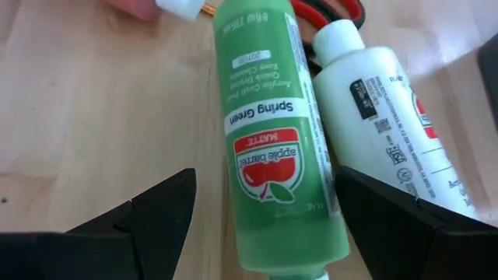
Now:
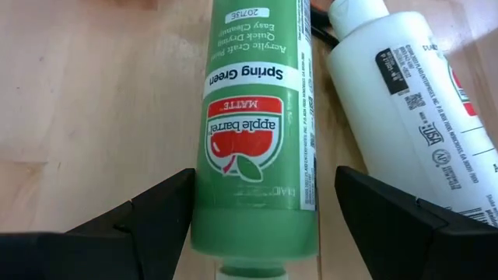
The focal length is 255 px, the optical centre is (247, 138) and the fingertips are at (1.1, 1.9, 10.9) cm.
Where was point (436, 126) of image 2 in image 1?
[401, 148]
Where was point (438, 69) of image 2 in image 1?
[403, 98]
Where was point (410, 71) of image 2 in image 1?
[378, 100]
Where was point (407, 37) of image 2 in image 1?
[376, 70]
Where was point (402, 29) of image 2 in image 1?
[373, 63]
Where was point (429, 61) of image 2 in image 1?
[395, 90]
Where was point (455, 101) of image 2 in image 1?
[417, 126]
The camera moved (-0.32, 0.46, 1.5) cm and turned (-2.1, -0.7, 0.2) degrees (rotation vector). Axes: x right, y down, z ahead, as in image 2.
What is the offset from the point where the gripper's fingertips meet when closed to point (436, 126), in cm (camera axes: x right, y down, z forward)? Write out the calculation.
In image 1: (401, 148)
Lens distortion: small
Corrected for the turn = (401, 148) rotated by (2.1, 0.7, -0.2) degrees = (405, 138)
Parallax in x = 405 - 436 = -31 px
Pixels from centre = 405 - 247 = 158 px
Depth = (focal length × move right - pixels from centre × move ahead) / parallax = (255 × (-0.32) - 158 × 1.5) / (-31) = (-81.6 - 237) / (-31) = -318.6 / (-31) = 10.3 cm
Right of the camera ≈ 7.8 cm
Down from the camera ≈ -0.5 cm
Offset = (right, down, depth) - fingertips = (7.8, -0.5, 10.3) - (1.1, 1.9, 10.9) = (6.7, -2.4, -0.6) cm
Between the fingers? no
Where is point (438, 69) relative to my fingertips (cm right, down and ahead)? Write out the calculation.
In image 1: (403, 98)
Lens distortion: small
Corrected for the turn = (403, 98) rotated by (2.1, 0.7, -0.2) degrees = (408, 87)
Parallax in x = 408 - 438 = -30 px
Pixels from centre = 408 - 247 = 161 px
Depth = (focal length × move right - pixels from centre × move ahead) / parallax = (255 × (-0.32) - 161 × 1.5) / (-30) = (-81.6 - 241.5) / (-30) = -323.1 / (-30) = 10.8 cm
Right of the camera = (x - centre x) × depth / focal length = (438 - 247) × 10.8 / 255 = 8.1 cm
Down from the camera = (y - centre y) × depth / focal length = (69 - 138) × 10.8 / 255 = -2.9 cm
Offset = (right, down, depth) - fingertips = (8.1, -2.9, 10.8) - (1.1, 1.9, 10.9) = (7.0, -4.8, -0.1) cm
Between the fingers? no
